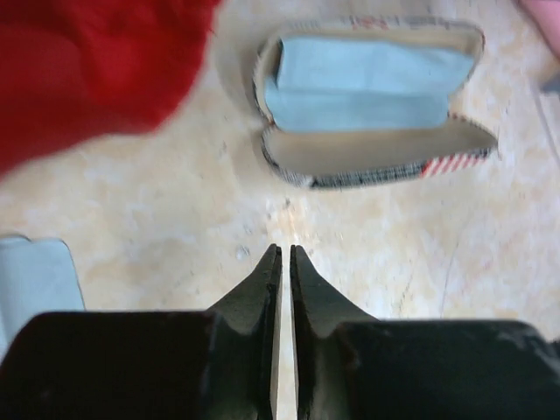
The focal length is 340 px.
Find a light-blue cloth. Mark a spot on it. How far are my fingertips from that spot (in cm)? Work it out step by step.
Where the fingertips would meet: pixel (286, 254), depth ≈ 14.9 cm
Light-blue cloth: pixel (333, 85), depth ≈ 21.4 cm
Forward = object depth − fingertip depth = 21.4 − 14.9 = 6.5 cm
Right of the fingertips ≈ 3.0 cm
Down from the fingertips ≈ -9.8 cm
Total distance = √(forward² + right² + down²) = √(6.5² + 3.0² + (-9.8)²) = 12.1 cm
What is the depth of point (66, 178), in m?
0.185
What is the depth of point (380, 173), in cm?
18.9
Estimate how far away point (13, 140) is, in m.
0.171
